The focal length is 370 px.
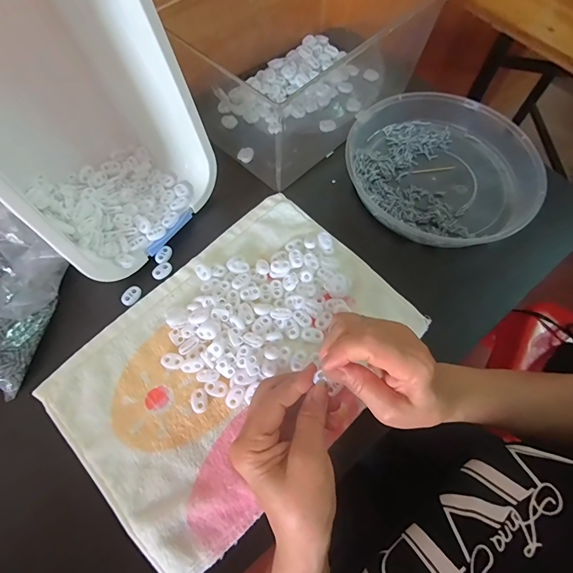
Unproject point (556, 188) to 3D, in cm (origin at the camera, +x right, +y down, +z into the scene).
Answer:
(32.2, -11.7, 43.9)

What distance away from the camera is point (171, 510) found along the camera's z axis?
0.309 meters

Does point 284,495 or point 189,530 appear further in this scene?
point 189,530

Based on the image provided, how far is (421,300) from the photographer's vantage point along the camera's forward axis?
465mm

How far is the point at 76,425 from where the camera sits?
0.339 metres

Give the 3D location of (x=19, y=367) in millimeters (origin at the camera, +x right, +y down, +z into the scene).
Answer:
(-257, 78, 354)

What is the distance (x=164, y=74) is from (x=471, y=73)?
119.8 cm

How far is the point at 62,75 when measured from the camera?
0.378 m

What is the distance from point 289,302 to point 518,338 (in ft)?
1.853

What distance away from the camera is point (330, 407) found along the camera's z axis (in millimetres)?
292

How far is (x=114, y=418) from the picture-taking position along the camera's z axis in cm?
34.2

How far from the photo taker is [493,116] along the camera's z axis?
0.486 meters

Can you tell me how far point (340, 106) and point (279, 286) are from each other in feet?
0.980

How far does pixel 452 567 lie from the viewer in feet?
0.793

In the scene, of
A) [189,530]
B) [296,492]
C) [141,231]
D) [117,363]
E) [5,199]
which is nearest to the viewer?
[296,492]

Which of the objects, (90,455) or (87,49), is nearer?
(90,455)

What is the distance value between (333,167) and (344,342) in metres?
0.304

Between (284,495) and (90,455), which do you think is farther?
(90,455)

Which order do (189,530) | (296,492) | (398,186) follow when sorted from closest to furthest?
(296,492) → (189,530) → (398,186)

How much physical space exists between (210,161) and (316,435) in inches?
12.47

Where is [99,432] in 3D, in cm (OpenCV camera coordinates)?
(-17.1, 13.4, 33.6)

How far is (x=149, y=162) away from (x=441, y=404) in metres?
0.422

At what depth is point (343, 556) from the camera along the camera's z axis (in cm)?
43.5
